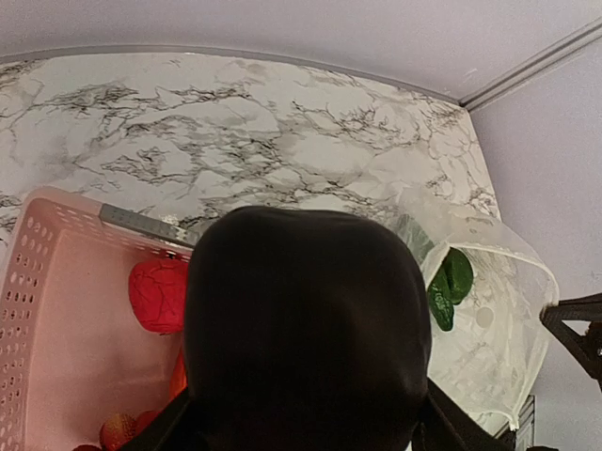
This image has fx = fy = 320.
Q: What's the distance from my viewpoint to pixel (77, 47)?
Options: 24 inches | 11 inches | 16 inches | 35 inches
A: 11 inches
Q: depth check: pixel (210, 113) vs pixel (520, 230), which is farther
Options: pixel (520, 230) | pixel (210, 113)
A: pixel (520, 230)
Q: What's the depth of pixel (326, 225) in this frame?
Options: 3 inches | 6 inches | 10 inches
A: 3 inches
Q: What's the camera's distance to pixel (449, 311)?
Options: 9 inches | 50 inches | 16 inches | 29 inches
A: 16 inches
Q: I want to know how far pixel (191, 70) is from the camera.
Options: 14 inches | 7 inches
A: 14 inches
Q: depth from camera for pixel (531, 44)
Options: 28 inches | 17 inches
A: 17 inches
